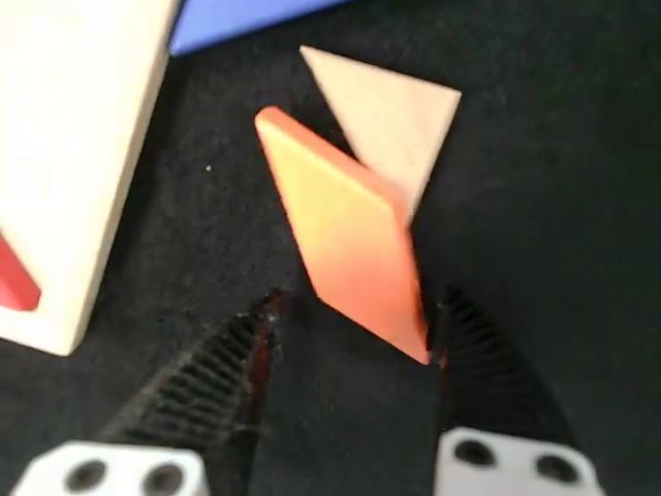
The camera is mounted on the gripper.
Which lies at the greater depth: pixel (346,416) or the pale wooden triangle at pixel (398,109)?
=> Pixel (346,416).
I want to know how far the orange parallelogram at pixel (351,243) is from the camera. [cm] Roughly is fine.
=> Around 12 cm.
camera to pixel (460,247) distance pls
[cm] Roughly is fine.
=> Around 13 cm.
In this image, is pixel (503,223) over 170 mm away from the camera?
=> Nope.
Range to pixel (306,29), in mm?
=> Around 110 mm.
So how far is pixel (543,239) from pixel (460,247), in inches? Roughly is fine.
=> Around 1 in.
